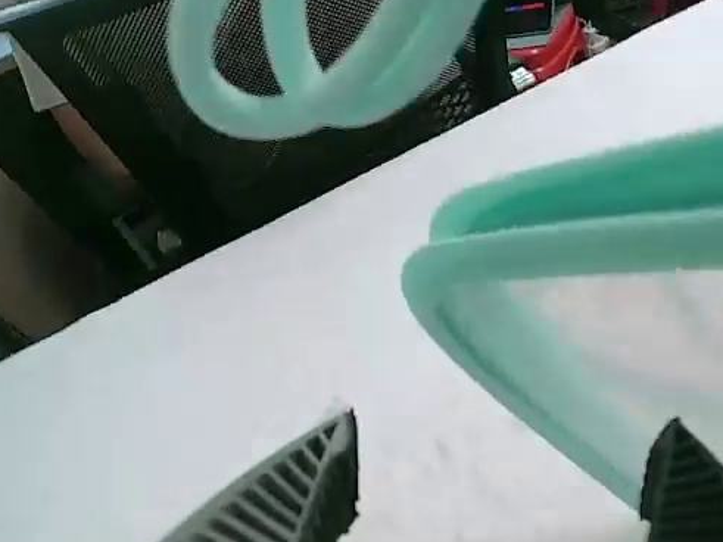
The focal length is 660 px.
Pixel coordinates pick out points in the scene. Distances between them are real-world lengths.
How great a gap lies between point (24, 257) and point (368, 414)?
105.4cm

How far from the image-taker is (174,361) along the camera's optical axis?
442mm

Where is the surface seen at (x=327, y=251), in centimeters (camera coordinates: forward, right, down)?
(47.5, -2.4, -1.4)

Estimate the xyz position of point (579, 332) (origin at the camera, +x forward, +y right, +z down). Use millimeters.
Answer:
(349, 116, 33)

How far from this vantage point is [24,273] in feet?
3.878

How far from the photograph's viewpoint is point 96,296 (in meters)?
1.380

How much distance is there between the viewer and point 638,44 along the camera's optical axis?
55.5 centimetres

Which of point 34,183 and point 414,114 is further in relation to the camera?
point 34,183

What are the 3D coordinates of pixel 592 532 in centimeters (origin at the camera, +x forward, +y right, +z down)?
(26.6, 9.5, 10.8)

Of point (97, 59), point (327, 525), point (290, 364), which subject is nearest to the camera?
point (327, 525)

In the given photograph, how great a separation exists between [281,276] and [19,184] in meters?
1.174

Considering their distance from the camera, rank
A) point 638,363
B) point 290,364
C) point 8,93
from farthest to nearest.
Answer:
point 8,93
point 290,364
point 638,363

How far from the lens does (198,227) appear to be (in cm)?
79.8

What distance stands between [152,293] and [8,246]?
821 millimetres

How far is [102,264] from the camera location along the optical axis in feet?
4.944

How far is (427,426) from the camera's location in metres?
0.335

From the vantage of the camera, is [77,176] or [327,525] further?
[77,176]

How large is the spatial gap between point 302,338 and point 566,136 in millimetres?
244

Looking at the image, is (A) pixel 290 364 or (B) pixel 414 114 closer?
(A) pixel 290 364

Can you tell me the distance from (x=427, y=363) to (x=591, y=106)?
26.3cm

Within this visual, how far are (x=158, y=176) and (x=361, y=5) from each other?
0.280m

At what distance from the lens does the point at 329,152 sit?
0.785 m

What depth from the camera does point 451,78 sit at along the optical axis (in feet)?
2.578
